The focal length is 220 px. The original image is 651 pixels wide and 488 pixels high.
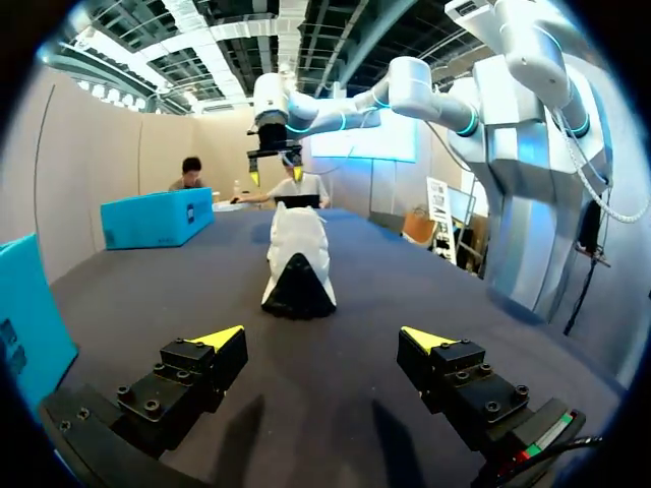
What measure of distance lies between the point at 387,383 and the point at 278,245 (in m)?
0.18

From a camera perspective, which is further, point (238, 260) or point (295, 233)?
point (238, 260)

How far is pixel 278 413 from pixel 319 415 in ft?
0.10

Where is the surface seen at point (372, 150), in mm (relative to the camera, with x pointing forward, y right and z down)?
(1911, 480, -959)

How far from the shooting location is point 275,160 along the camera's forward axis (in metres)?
2.32

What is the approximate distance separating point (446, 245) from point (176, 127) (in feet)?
11.50

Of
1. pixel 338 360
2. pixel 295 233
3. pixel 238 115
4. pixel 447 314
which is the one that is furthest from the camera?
pixel 238 115

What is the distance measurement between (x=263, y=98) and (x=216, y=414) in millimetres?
633

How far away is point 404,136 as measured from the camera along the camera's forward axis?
1.78m

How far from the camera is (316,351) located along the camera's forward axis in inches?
7.60

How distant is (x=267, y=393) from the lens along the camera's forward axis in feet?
0.45

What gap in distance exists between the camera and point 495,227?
0.59 m

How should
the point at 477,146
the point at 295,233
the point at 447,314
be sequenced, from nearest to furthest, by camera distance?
the point at 295,233, the point at 447,314, the point at 477,146

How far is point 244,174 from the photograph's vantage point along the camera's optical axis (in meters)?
2.35

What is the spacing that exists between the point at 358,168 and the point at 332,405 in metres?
2.40

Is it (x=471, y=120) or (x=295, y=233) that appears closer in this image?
(x=295, y=233)

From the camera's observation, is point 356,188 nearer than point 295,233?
No

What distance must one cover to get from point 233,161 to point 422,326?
8.732 ft

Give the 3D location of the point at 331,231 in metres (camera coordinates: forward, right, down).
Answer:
(0.684, 0.024, -0.057)

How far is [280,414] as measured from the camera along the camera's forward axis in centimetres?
12.1

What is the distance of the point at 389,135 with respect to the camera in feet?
5.96

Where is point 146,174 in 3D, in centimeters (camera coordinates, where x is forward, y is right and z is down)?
(172.9, -201.9, -85.6)

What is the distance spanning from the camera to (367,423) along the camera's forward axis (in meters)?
0.12
